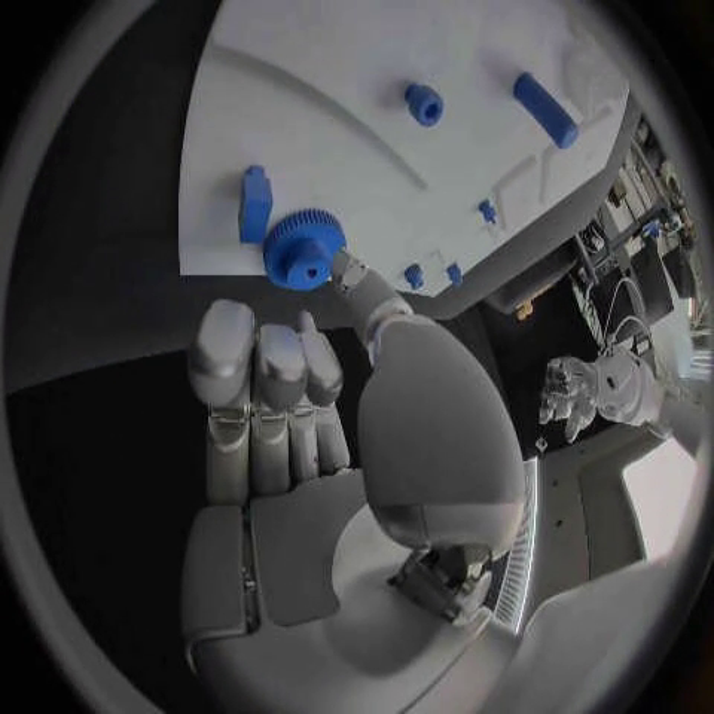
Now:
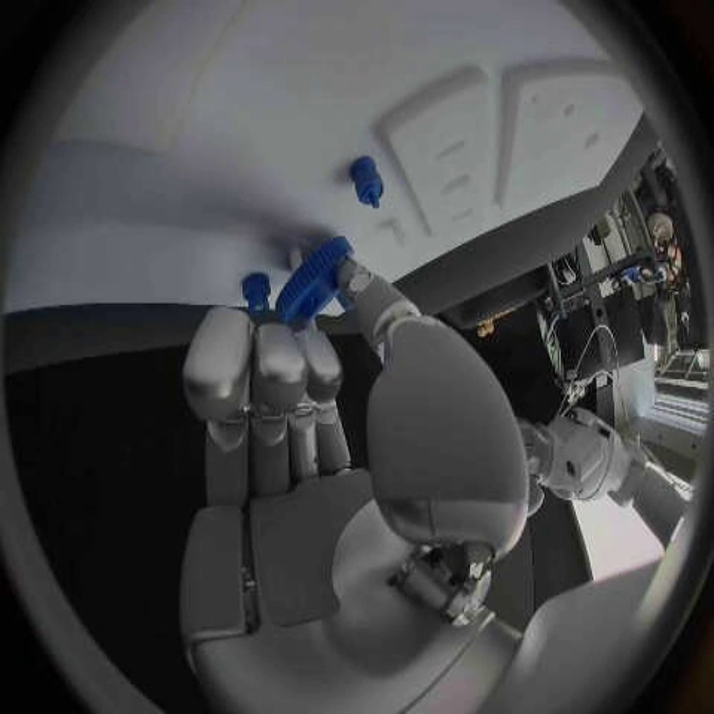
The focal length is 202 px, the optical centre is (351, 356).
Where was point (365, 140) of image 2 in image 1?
[489, 192]
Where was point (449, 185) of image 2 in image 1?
[516, 206]
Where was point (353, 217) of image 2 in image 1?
[470, 228]
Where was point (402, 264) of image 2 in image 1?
[481, 254]
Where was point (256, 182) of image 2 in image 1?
[446, 209]
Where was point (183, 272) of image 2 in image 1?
[381, 257]
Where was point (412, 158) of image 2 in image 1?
[505, 198]
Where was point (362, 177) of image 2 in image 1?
[487, 210]
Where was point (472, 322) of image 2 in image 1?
[510, 306]
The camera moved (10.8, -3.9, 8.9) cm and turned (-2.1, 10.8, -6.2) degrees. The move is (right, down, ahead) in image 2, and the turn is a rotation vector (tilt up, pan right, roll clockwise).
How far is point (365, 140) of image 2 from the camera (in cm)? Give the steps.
Same point in image 1: (489, 192)
Lens distortion: too large to triangulate
Estimated depth ≈ 6.9 cm
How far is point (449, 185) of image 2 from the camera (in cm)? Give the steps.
Same point in image 1: (516, 206)
Lens distortion: too large to triangulate
Estimated depth ≈ 9.8 cm
